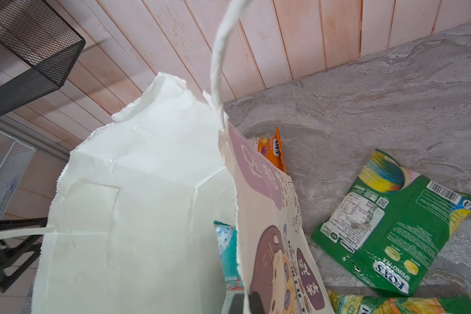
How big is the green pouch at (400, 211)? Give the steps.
Actual size ≈ 16.1 cm
Edge pixels: (354, 275), (426, 176)
Apparent size = √((426 - 354)² + (275 - 176)²) = 122 px
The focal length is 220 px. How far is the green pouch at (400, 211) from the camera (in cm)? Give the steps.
Distance from the camera = focal length · actual size / apparent size = 220 · 16.1 / 122 = 29.0 cm
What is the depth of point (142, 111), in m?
0.182
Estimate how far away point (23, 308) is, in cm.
58.4
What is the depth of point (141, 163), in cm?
24.0
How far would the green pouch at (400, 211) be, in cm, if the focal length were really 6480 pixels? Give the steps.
Distance from the camera = focal length · actual size / apparent size = 6480 · 16.1 / 122 = 855.1 cm
